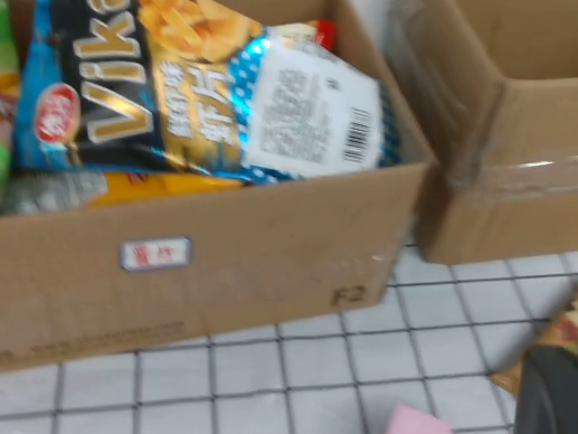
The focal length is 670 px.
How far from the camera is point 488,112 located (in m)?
0.406

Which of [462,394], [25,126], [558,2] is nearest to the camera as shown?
[25,126]

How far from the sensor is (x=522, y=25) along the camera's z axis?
22.11 inches

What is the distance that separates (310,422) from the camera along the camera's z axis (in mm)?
429

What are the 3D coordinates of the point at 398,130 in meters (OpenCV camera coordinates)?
(0.069, -0.055, 0.424)

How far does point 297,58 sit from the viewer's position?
1.240 ft

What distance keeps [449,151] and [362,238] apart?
3.47 inches

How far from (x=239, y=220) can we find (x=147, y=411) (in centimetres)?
14.3

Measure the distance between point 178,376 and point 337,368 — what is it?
10.6cm

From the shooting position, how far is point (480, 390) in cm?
45.5

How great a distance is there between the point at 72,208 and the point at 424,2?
0.284 meters

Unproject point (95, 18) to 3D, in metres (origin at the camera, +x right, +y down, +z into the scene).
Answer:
(-0.101, -0.104, 0.361)

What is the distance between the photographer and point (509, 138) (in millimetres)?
416

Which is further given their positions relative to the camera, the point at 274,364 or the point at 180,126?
the point at 274,364

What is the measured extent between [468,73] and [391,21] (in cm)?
12.9

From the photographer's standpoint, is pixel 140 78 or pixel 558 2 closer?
pixel 140 78

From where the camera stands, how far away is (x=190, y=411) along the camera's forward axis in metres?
0.428

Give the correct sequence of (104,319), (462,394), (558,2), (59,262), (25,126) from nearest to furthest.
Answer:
(25,126), (59,262), (104,319), (462,394), (558,2)

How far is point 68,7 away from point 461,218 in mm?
286

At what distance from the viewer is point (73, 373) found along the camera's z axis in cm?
43.9

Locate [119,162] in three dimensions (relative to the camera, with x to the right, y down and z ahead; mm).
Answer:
(-86, -27, 345)

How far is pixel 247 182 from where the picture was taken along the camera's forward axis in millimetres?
375

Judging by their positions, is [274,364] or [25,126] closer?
[25,126]
